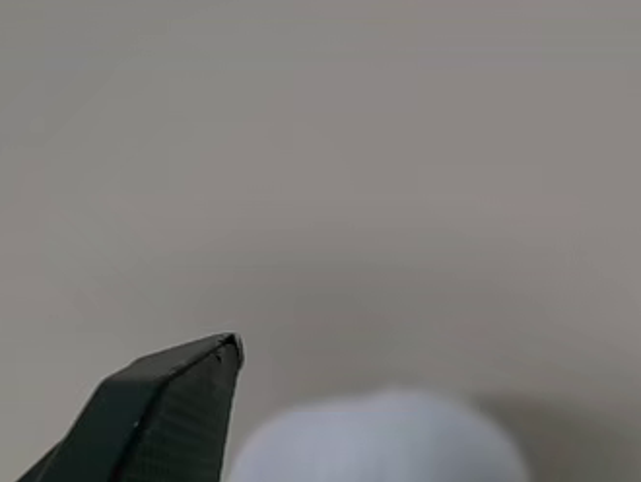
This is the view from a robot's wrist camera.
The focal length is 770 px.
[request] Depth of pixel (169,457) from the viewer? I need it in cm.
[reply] Maybe 7.7 cm.
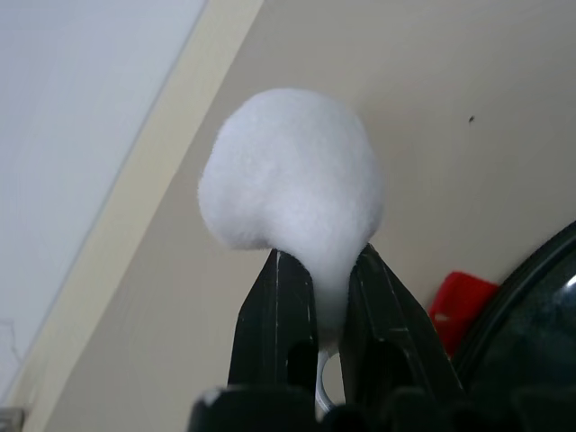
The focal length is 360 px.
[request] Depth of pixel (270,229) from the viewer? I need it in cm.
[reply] Maybe 7.6 cm.
